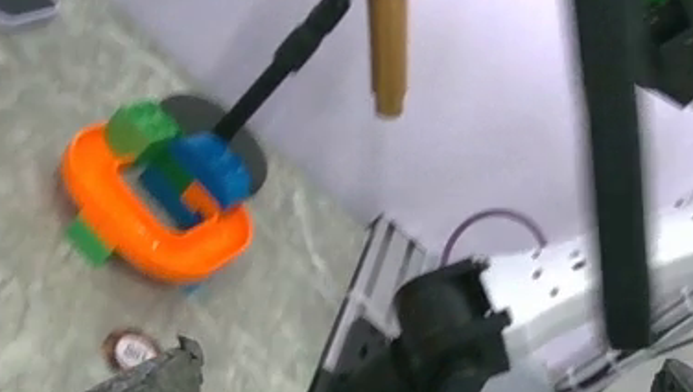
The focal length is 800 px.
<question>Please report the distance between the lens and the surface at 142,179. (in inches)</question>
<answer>24.4 in</answer>
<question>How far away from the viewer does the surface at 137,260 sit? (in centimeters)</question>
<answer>53.3 cm</answer>
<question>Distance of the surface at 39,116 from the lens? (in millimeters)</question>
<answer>609 mm</answer>
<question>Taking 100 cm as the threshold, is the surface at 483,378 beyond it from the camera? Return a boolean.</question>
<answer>false</answer>
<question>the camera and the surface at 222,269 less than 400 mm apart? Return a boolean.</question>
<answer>false</answer>
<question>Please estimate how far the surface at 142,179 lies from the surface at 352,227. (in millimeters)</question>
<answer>255 mm</answer>
